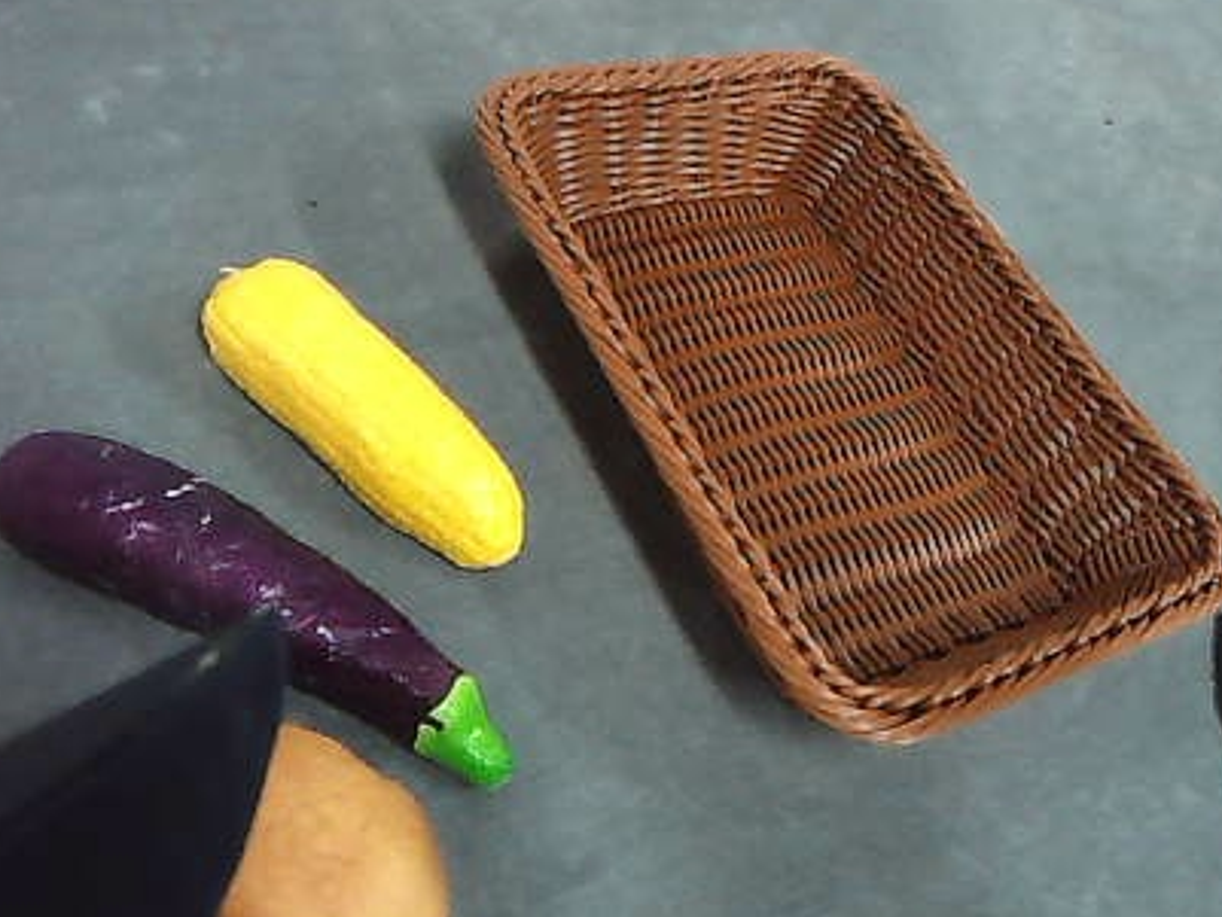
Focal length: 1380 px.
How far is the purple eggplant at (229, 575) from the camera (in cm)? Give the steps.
Physical size ≈ 15.4 cm
Opposite edges: (1, 459), (482, 703)
Size in the image = √((482 − 1)² + (703 − 459)²) = 539 px
Distance = focal length × physical size ÷ size in the image = 1380 × 15.4 ÷ 539 = 39.4 cm
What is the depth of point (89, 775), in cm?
9.7
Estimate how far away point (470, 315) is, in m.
0.534
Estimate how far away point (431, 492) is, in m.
0.440
